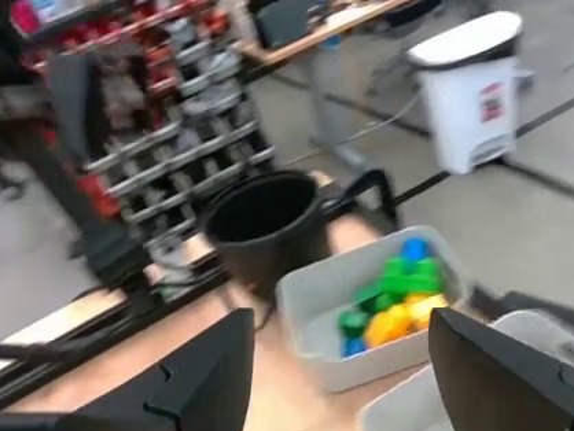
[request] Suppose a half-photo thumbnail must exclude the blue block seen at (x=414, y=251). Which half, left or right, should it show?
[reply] left
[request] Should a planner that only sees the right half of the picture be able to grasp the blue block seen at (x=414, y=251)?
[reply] yes
